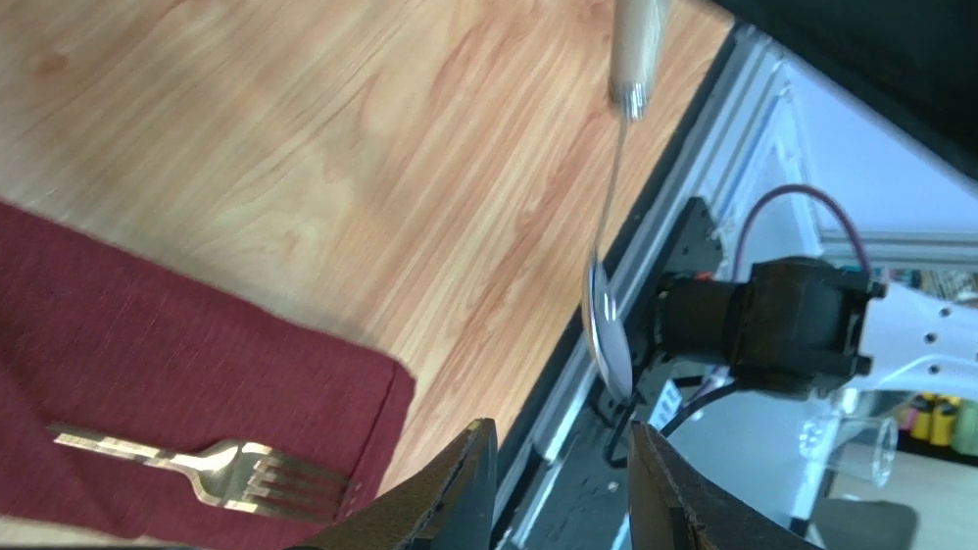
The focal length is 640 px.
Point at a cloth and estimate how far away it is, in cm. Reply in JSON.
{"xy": [87, 341], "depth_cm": 18.9}
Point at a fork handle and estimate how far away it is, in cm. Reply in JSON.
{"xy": [73, 436], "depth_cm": 19.1}
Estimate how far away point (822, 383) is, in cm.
38.8
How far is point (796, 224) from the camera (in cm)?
68.7
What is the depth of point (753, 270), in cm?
42.1
